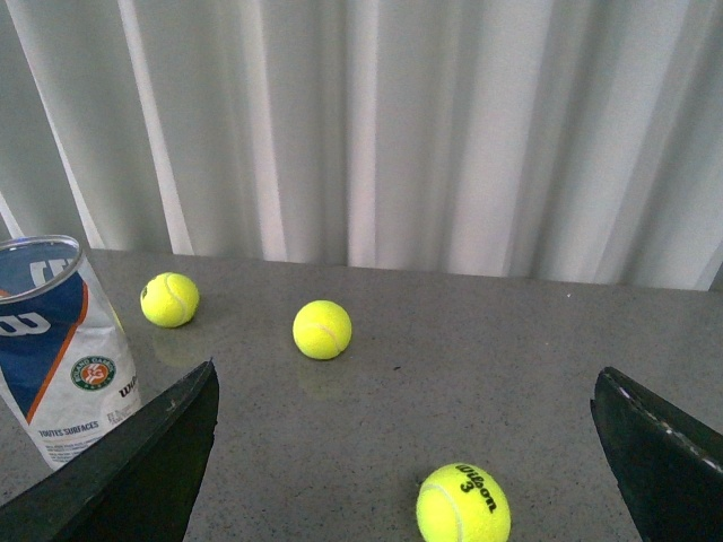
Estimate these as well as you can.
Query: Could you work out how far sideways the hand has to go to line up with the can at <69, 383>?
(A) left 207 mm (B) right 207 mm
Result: (A)
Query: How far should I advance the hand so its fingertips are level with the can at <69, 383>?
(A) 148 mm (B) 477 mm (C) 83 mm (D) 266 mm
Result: (A)
